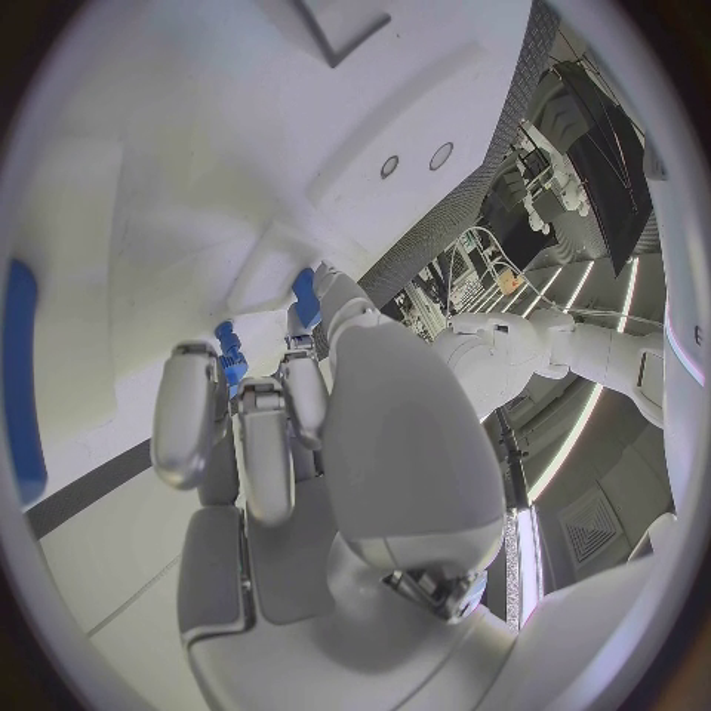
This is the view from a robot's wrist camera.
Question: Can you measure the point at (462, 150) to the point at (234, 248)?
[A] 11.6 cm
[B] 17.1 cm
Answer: B

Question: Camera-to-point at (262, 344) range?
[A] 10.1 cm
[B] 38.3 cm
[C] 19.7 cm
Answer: C

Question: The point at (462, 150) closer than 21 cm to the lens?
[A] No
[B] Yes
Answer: B

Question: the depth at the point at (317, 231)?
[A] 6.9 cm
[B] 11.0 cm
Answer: B

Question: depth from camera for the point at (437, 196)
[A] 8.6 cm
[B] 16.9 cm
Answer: B

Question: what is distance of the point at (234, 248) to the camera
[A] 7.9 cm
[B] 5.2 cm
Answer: A

